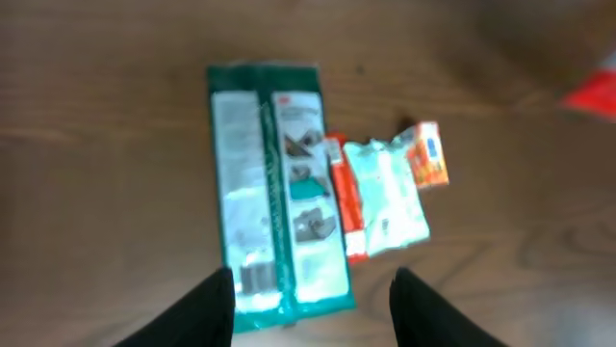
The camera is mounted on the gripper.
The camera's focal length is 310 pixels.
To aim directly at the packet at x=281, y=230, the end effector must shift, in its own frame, down.
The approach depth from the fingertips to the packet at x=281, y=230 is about 209 millimetres.
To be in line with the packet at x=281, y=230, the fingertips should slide 31 millimetres left.
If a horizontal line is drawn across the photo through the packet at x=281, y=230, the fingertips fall below it.
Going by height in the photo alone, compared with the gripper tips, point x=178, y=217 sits higher.
